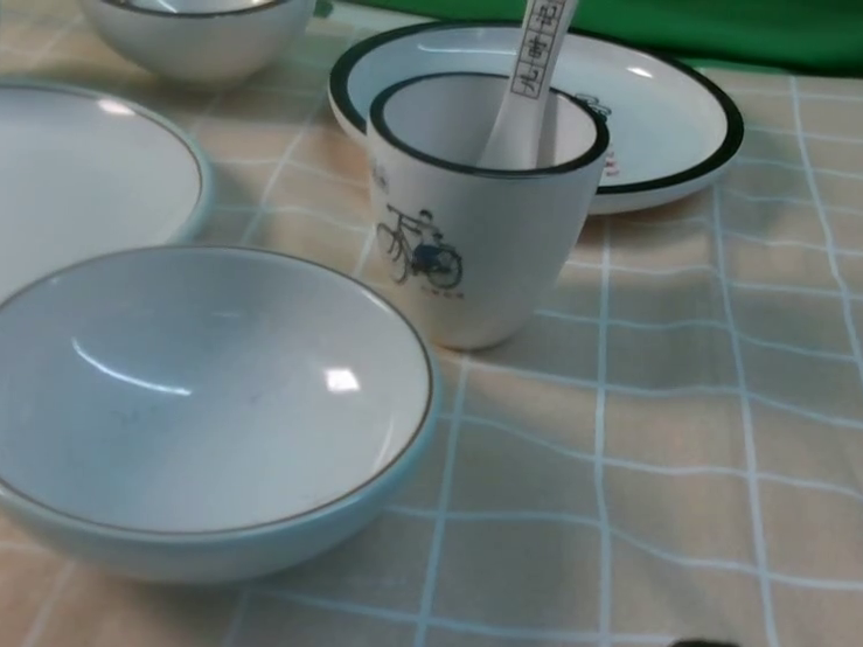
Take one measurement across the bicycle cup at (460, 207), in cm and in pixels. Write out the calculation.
Physical size ≈ 6.8 cm
Edge pixels: (371, 185), (578, 237)
Size in the image = √((578 − 371)² + (237 − 185)²) = 213 px
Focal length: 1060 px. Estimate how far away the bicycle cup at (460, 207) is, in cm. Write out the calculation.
Distance from the camera = focal length × physical size ÷ size in the image = 1060 × 6.8 ÷ 213 = 33.8 cm
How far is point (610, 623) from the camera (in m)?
0.286
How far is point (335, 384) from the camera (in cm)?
31.9
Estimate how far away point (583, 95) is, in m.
0.539
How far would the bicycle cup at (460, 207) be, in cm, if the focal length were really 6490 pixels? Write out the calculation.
Distance from the camera = focal length × physical size ÷ size in the image = 6490 × 6.8 ÷ 213 = 207.2 cm
